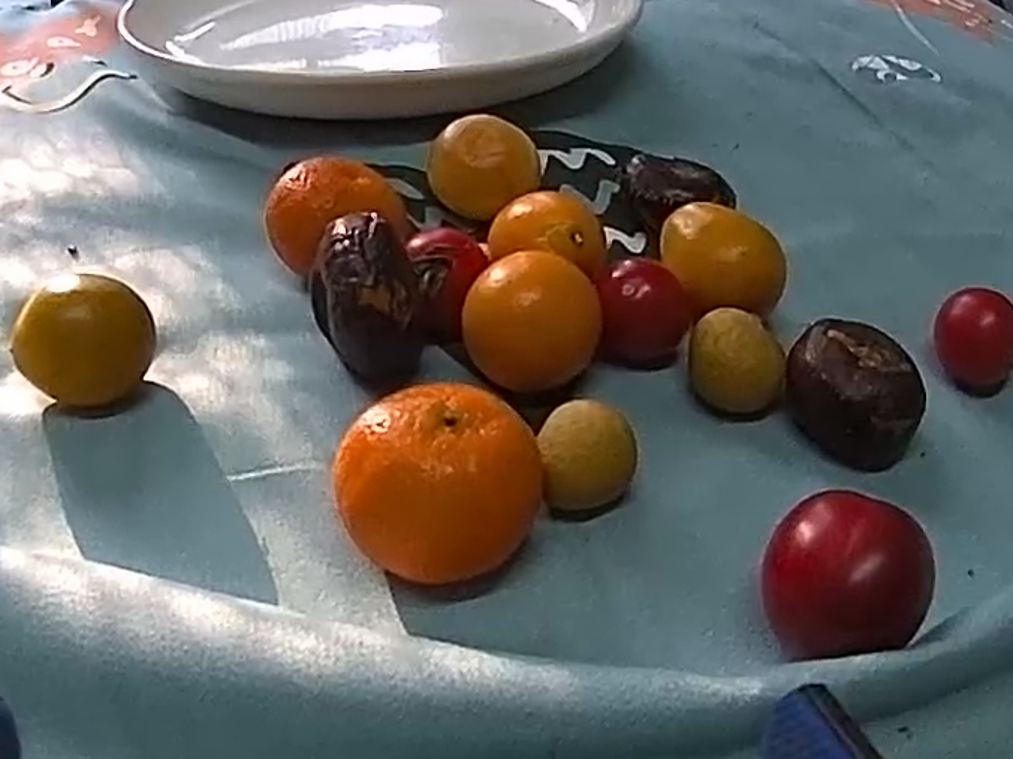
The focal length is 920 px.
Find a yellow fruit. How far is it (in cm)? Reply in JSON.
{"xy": [84, 334], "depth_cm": 24.1}
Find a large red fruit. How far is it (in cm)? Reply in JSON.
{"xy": [849, 563], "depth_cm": 16.9}
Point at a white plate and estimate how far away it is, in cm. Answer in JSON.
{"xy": [391, 23], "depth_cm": 44.9}
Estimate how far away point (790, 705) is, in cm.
10.3
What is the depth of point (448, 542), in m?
0.19
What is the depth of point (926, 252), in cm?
29.7
